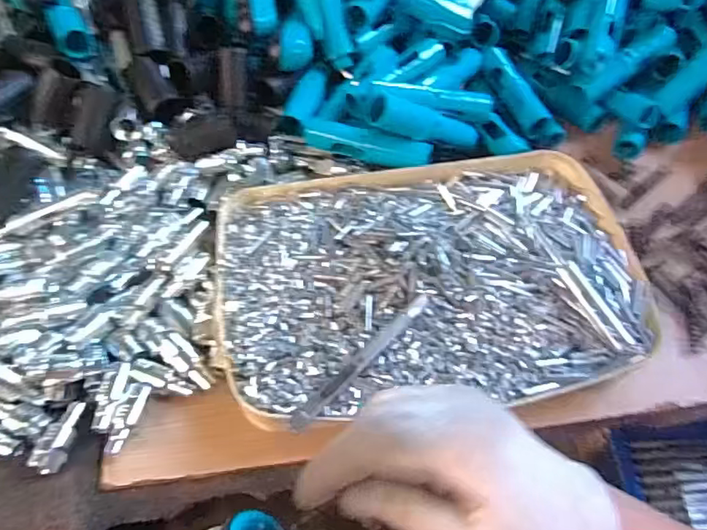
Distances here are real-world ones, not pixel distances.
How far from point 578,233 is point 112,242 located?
1.334 feet

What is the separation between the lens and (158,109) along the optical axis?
543 mm

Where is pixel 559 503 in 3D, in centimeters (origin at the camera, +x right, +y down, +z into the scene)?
(8.6, 10.0, 23.2)

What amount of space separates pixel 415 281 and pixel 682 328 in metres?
0.24

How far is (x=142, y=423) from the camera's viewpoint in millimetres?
417

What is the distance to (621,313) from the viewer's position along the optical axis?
43.5 cm

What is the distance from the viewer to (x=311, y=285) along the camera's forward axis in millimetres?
430

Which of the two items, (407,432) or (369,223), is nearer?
(407,432)

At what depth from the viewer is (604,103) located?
0.60m

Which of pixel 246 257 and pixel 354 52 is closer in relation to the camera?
pixel 246 257

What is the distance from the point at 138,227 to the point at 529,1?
525 mm

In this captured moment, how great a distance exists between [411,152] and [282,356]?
0.24 metres

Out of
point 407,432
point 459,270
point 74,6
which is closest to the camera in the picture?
point 407,432

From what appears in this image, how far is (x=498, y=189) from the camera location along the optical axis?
514mm

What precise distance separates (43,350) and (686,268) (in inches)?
22.03

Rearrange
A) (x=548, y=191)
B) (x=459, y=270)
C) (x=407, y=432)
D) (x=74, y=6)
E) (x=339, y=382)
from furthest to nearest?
(x=74, y=6) → (x=548, y=191) → (x=459, y=270) → (x=339, y=382) → (x=407, y=432)

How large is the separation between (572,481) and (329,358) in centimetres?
19.0

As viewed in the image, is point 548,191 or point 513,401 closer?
point 513,401

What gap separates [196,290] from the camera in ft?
1.55

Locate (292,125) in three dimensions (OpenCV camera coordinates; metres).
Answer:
(-0.062, -0.142, 0.562)

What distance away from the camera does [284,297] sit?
16.81 inches

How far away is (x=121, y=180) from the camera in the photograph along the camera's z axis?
0.53 meters

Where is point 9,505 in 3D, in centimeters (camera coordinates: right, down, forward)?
(-24.5, 17.2, 39.6)
